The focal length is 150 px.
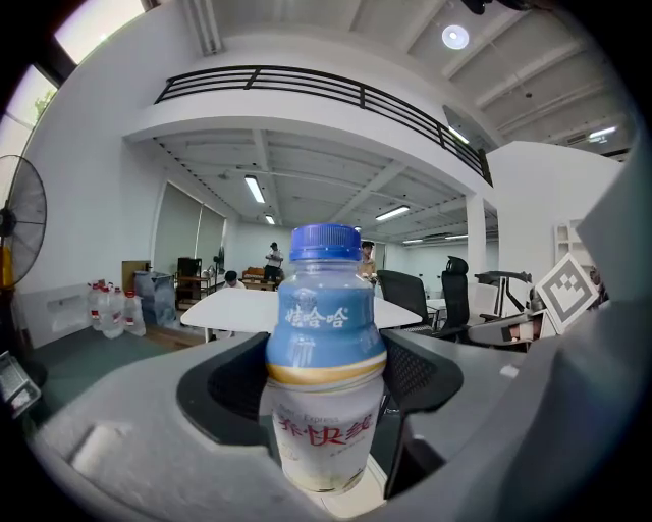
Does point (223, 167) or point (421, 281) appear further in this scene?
point (223, 167)

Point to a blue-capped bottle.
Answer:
(326,358)

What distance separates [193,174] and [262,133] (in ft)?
8.241

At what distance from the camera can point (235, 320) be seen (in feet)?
1.798

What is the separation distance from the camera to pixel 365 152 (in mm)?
2013

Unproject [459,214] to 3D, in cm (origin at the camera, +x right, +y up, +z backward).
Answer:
(378.2, 115.5, -339.3)

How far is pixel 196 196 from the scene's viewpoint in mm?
3072

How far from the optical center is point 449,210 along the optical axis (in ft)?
9.766

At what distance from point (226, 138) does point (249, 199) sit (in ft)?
8.776

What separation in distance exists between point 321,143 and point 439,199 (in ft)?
9.628

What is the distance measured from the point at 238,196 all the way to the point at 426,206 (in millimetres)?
5223

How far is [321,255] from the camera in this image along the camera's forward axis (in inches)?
2.72

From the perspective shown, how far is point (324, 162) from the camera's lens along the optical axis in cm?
238.5

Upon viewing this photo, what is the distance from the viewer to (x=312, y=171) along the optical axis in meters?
2.694

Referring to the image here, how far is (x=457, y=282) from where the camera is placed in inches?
46.85

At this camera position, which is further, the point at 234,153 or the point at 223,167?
the point at 223,167

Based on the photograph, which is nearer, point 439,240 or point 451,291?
point 451,291

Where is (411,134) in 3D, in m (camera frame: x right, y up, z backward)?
(1.135, 1.602, -1.540)
